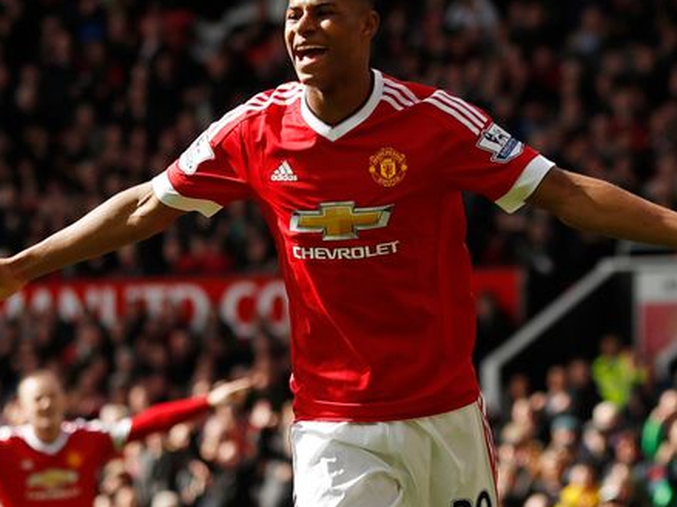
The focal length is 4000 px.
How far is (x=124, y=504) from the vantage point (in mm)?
31040

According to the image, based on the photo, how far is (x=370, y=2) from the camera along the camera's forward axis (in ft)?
43.5

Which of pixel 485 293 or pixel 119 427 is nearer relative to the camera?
pixel 119 427

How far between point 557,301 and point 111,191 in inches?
223

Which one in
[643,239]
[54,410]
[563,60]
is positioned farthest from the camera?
[563,60]

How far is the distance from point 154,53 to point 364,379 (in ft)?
105

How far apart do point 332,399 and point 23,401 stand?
9957mm

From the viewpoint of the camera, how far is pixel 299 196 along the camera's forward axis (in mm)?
13244

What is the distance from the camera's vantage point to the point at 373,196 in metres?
13.1

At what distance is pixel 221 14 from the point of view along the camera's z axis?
4973 centimetres

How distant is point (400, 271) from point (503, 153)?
0.54 m

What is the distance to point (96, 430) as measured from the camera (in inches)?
903

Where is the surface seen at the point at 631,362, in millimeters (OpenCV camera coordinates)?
(2460, 919, 33546)

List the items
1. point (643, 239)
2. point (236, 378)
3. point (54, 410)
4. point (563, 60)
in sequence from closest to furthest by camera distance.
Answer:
point (643, 239) → point (54, 410) → point (236, 378) → point (563, 60)

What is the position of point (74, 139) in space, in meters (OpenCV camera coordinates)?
(-2.86, -1.24, 43.30)

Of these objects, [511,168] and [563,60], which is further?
[563,60]

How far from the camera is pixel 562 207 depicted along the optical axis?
42.6 ft

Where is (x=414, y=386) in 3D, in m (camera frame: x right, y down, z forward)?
(0.25, 0.44, 13.40)

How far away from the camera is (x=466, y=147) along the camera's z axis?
13100mm

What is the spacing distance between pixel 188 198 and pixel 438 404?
1124 mm

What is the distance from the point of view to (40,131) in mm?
43587

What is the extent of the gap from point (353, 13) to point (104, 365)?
23.5 metres
